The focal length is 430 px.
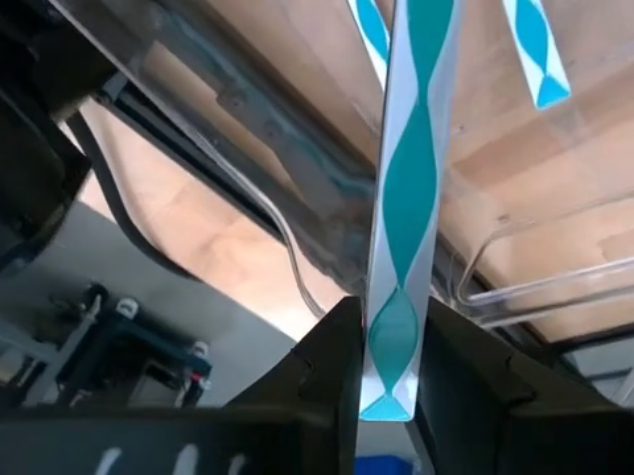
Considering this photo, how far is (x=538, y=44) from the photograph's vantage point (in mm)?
160

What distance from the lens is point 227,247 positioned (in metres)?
0.33

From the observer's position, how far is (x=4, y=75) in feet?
0.36

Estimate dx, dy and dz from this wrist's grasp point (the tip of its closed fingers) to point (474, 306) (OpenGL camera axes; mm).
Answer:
(92, -28, -181)

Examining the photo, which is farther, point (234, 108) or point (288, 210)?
point (288, 210)

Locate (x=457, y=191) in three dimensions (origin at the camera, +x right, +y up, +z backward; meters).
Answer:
(0.080, 0.026, -0.237)

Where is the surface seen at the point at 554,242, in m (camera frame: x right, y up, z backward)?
(0.142, -0.003, -0.246)

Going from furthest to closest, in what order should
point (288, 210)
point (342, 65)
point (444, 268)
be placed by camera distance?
point (444, 268), point (288, 210), point (342, 65)

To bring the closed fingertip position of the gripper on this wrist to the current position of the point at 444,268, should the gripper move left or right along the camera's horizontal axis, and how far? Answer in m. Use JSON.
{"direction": "right", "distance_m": 0.065}

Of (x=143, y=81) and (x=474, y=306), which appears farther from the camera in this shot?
(x=474, y=306)

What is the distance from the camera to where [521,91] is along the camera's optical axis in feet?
0.61

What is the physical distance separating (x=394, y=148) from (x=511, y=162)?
0.17 metres

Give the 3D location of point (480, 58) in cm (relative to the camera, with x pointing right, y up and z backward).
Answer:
(7.1, 7.8, -18.1)

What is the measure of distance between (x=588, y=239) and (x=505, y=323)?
89mm

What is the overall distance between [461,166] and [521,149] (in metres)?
0.03

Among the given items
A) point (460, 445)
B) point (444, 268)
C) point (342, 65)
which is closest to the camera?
point (460, 445)

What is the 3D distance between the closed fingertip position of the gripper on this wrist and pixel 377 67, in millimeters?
131

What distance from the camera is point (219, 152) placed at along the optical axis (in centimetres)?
24.1

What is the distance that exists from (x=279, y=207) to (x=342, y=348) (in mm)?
186

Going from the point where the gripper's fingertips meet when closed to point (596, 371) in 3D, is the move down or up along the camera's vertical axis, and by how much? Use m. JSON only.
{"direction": "down", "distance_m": 0.078}

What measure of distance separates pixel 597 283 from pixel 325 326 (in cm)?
25.4

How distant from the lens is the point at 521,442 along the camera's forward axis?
50 millimetres

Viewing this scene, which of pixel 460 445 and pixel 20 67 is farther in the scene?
pixel 20 67

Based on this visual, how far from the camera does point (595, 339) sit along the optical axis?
11.40 inches

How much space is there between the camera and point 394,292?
8.0cm

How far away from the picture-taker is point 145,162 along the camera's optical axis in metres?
0.28
